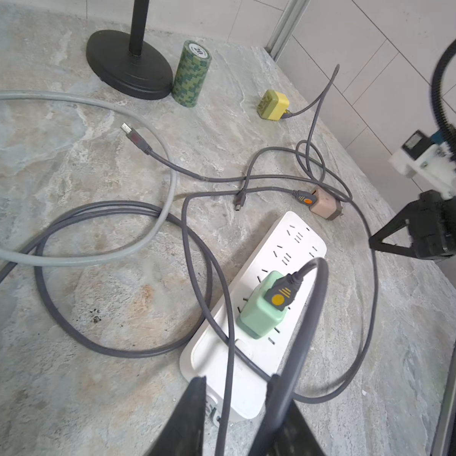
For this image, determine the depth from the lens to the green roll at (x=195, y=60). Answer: Close to 331 mm.
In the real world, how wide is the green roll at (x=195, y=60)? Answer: Something like 39 mm.
